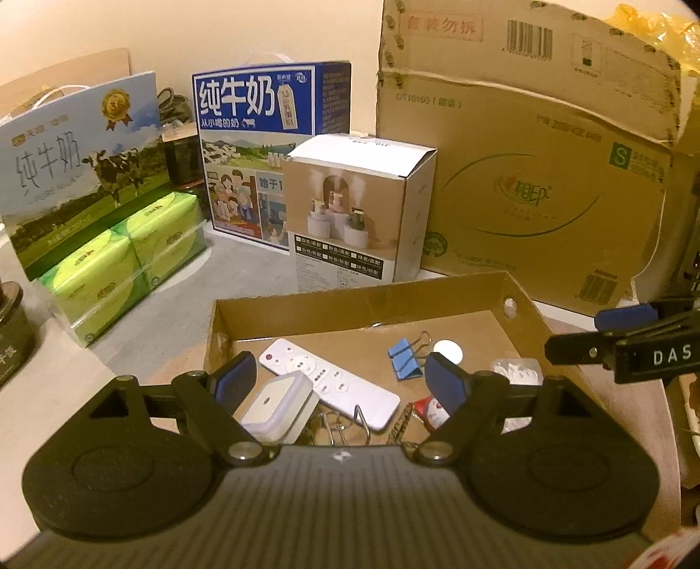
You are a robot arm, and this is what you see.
[request] depth of pixel (109, 339) relative to pixel (355, 440), how much more
[reply] Looks like 74 mm.
[request] depth of pixel (274, 196) relative to pixel (569, 489), how much more
[reply] Looks like 416 mm.
[request] depth of the open cardboard tray seen at (359, 298) relative to the white remote seen at (328, 381), how much more
[reply] Looks like 47 mm.
